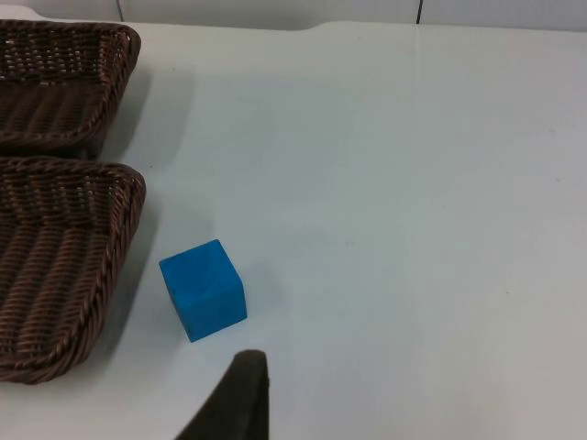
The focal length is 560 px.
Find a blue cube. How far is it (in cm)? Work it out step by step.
Position in the image: (204, 284)
Edge pixels: (188, 250), (222, 327)
Size in the image = √((222 − 188)² + (327 − 250)²) = 84 px
Actual size ≈ 6.6 cm
Distance from the camera = focal length × actual size ÷ size in the image = 560 × 6.6 ÷ 84 = 44.0 cm
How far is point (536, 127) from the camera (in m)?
0.594
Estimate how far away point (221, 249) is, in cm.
43.1
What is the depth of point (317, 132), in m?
0.593
